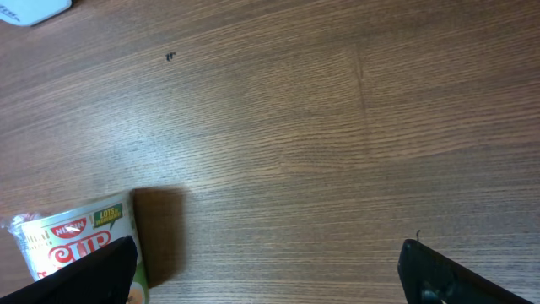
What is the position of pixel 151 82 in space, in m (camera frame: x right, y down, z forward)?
(-0.117, -0.069, 0.275)

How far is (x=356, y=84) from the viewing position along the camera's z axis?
0.744 feet

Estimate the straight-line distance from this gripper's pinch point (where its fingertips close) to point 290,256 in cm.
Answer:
15.4

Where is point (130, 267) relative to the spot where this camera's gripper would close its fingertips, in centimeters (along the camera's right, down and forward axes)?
(-4.6, 0.4, -0.4)

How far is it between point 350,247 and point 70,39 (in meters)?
0.363

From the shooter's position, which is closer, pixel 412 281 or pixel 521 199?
pixel 412 281

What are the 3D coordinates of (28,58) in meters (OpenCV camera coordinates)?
(-0.281, -0.108, 0.318)

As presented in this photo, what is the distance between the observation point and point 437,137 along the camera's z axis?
0.693 ft

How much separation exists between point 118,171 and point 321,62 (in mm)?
228

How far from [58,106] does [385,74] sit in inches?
13.44

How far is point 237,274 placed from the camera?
9.78 inches

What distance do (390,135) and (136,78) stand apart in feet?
0.818

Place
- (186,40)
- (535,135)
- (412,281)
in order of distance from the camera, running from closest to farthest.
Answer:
(412,281) < (535,135) < (186,40)

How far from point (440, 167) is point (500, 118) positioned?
55 millimetres

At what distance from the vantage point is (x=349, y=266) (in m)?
0.225

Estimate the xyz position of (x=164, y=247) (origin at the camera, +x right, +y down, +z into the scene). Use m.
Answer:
(-0.102, 0.094, 0.268)

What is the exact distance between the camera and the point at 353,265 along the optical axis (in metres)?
0.224

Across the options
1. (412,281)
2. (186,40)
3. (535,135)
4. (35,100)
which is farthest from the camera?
(35,100)

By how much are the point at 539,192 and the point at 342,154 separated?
0.139m

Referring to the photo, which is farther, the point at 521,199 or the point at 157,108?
the point at 157,108

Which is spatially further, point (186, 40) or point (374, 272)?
point (186, 40)

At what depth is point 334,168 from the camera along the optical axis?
0.753ft

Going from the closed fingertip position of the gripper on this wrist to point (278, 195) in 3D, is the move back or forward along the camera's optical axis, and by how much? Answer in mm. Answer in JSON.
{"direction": "forward", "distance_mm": 146}

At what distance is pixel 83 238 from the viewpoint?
0.206m

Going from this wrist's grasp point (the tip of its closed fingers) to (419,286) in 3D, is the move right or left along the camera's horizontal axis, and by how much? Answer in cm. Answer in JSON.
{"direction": "right", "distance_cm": 4.6}

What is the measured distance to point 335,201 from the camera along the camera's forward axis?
229mm

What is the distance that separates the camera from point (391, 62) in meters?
0.221
